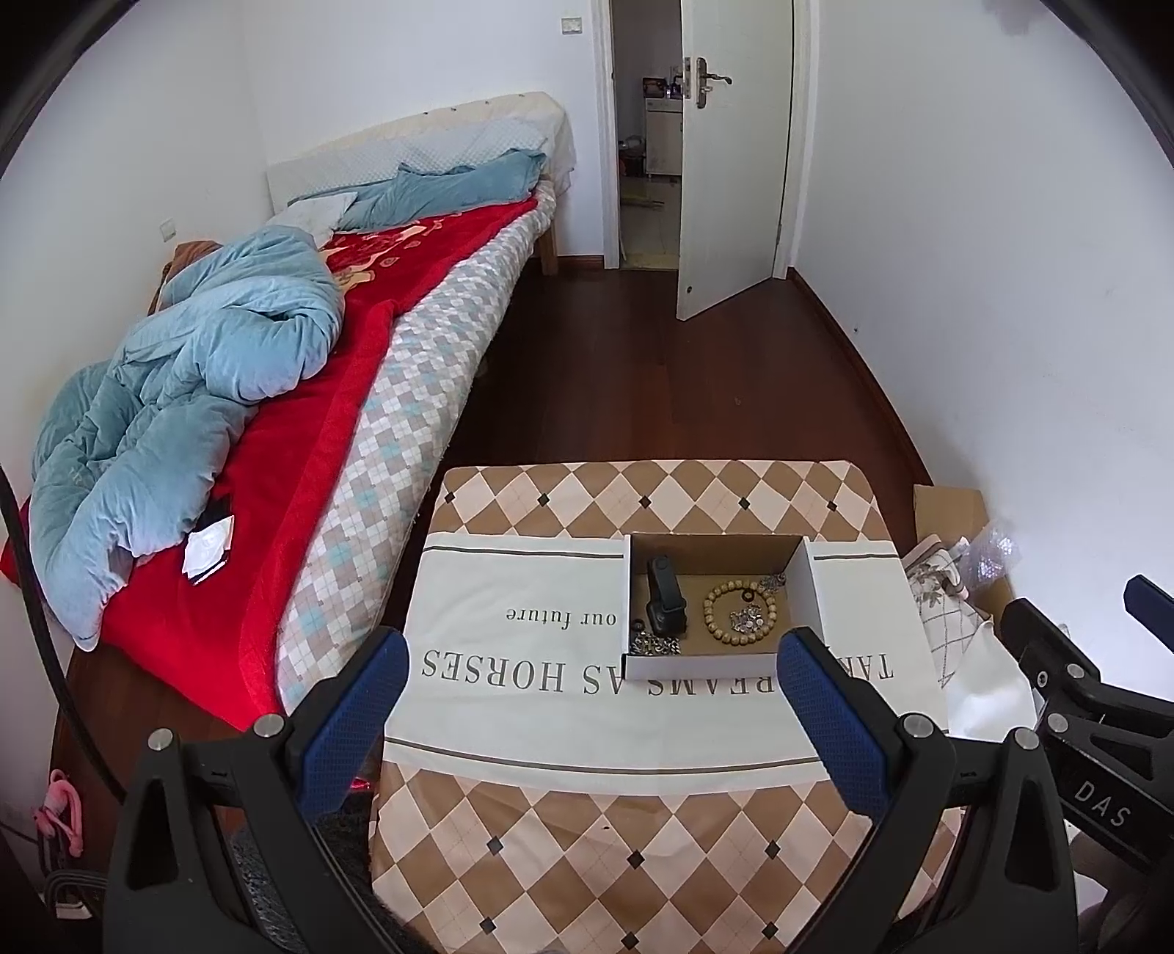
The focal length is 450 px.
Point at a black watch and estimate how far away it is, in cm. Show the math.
Position in the image: (665, 595)
Edges: (666, 556), (666, 637)
Size in the image = 637 − 556 = 81 px
Actual size ≈ 7.8 cm
Depth = focal length × actual size / size in the image = 450 × 7.8 / 81 = 43.3 cm
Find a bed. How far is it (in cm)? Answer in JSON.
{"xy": [412, 382], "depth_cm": 68.8}
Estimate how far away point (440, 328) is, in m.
0.800
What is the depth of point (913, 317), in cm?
100.8
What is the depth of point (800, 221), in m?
1.718
